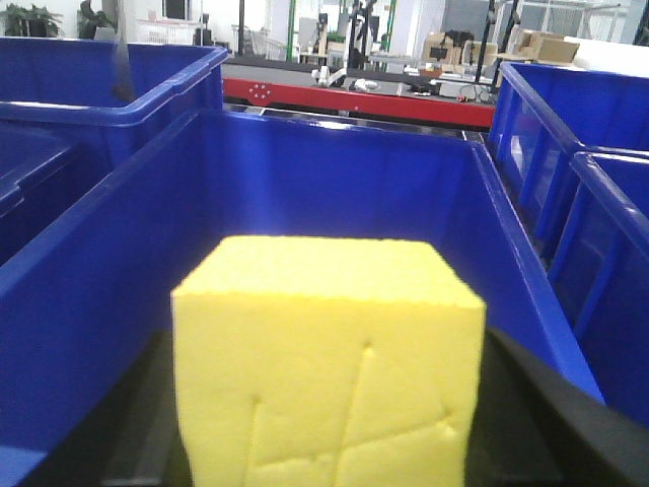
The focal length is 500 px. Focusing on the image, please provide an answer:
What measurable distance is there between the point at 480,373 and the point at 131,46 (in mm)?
873

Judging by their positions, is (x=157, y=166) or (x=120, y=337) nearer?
(x=120, y=337)

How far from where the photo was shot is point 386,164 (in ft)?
2.045

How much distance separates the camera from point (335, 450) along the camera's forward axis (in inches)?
3.27

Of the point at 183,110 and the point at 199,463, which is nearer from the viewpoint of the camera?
the point at 199,463

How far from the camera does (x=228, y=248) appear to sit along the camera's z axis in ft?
0.308

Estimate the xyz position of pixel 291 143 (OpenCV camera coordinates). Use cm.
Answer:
(-4.1, -10.5, 62.6)

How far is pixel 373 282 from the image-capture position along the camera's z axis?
8.2cm

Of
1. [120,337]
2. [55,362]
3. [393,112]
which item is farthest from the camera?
[393,112]

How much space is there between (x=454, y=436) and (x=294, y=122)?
55.7cm

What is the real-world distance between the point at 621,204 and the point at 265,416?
489mm

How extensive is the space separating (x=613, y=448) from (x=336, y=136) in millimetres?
569

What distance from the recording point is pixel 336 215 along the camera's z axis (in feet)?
2.164

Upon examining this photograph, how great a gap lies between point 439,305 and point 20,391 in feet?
1.120

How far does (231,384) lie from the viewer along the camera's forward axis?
0.259 ft

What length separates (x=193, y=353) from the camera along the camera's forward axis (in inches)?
3.07

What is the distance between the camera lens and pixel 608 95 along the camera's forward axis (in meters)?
0.957

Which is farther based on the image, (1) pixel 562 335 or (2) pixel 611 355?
(2) pixel 611 355

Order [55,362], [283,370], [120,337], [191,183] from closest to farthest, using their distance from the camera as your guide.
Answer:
[283,370]
[55,362]
[120,337]
[191,183]

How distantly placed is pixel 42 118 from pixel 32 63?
0.405 m

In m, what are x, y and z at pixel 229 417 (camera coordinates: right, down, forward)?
(-0.015, 0.030, 0.080)

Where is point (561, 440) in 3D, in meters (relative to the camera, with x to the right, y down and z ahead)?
(0.034, 0.031, 0.073)

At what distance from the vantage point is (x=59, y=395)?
0.372m
